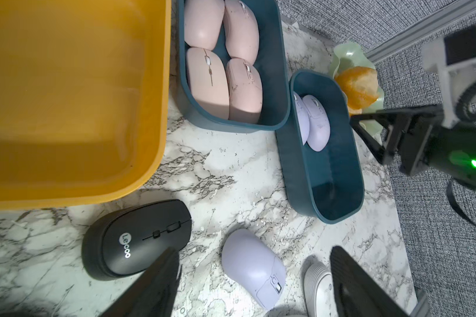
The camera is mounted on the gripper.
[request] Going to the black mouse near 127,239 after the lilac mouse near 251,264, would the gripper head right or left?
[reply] left
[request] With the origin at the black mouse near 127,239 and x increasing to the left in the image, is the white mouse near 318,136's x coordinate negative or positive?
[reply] negative
